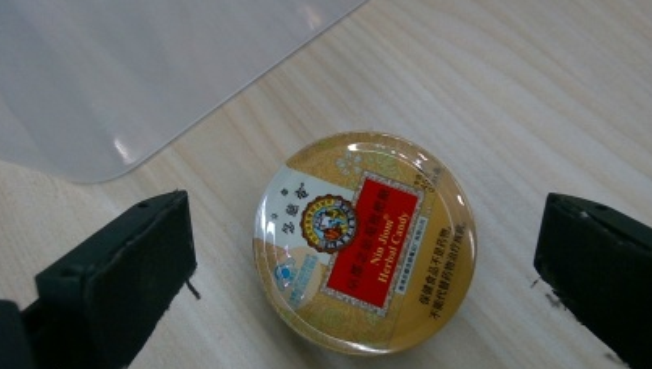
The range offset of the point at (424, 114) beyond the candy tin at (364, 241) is four centimetres.
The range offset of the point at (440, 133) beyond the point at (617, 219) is seven centimetres.
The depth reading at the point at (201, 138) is fourteen centimetres.
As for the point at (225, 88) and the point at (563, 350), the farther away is the point at (225, 88).
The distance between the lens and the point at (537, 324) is twelve centimetres.
